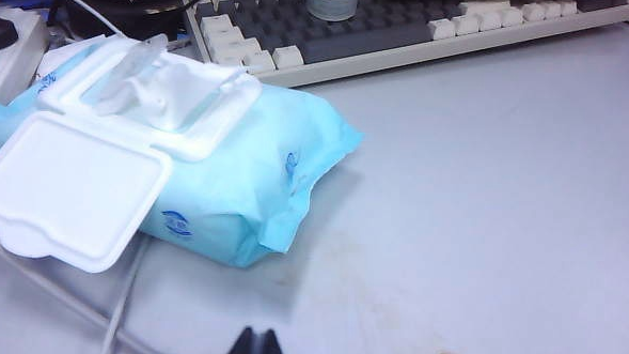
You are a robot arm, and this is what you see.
**Question:** Pick the sky blue wet wipes packet at 244,173 as your reference: is the keyboard at 404,28 to the left or to the right in the frame?
**Answer:** Right.

**Question:** Does moving the gripper forward 20 centimeters result in the fingertips passing the sky blue wet wipes packet at 244,173?
**Answer:** Yes.

**Question:** Which is it for the sky blue wet wipes packet at 244,173 to reach the keyboard at 404,28: farther from the camera, or closer to it?
**Answer:** Farther.

**Question:** In the image, to move the keyboard at 404,28 to the sky blue wet wipes packet at 244,173, is the direction down or up?
**Answer:** Down.

